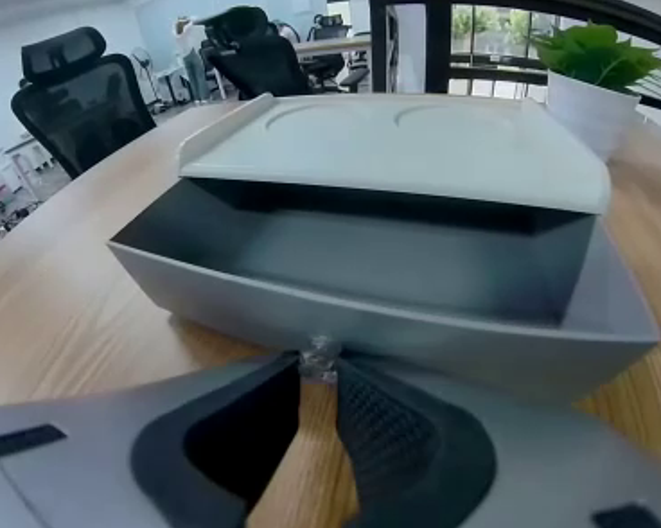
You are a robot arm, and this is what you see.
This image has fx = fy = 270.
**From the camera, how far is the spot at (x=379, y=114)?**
Roughly 7.3 in from the viewpoint.

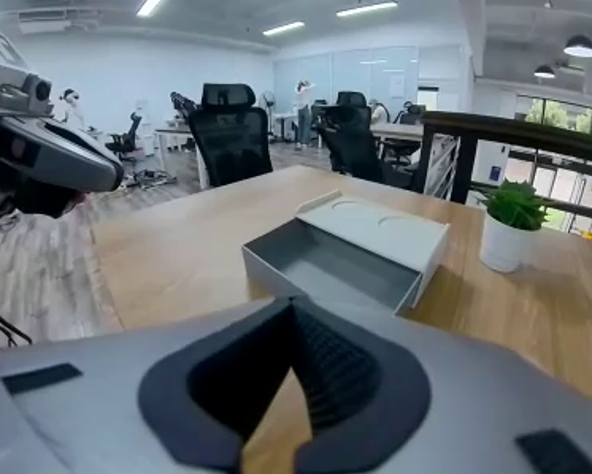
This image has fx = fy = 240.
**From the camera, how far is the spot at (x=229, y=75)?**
Roughly 205.1 in from the viewpoint.

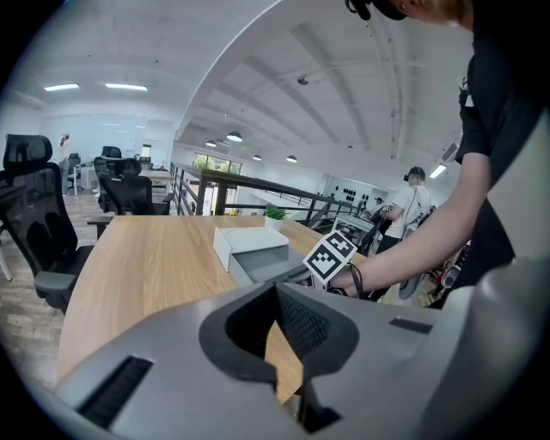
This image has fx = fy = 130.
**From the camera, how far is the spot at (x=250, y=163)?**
Roughly 245.7 in from the viewpoint.

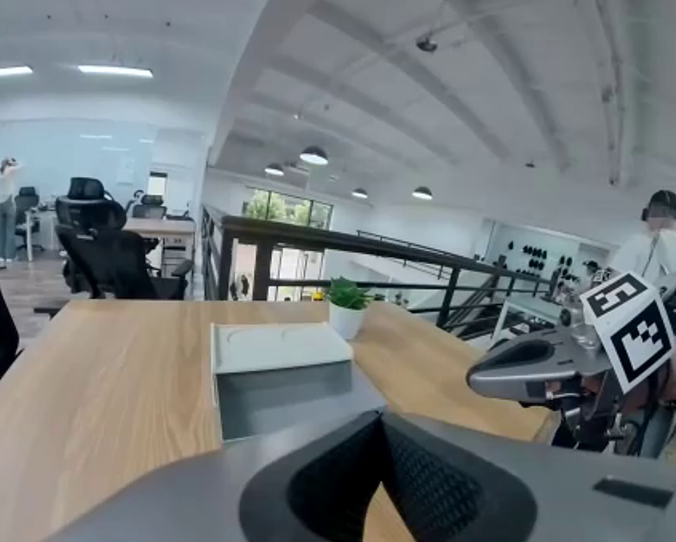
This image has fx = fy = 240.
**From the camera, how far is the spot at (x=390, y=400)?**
Roughly 16.6 in from the viewpoint.

